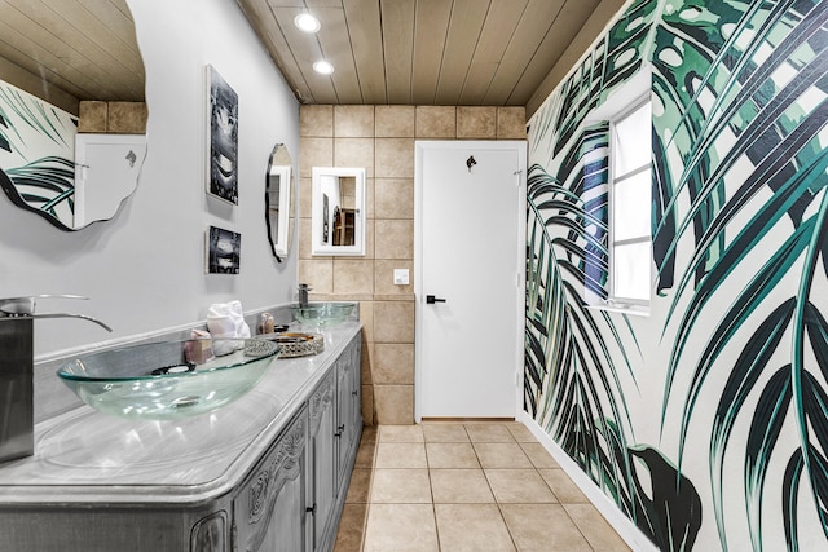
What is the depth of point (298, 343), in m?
1.676
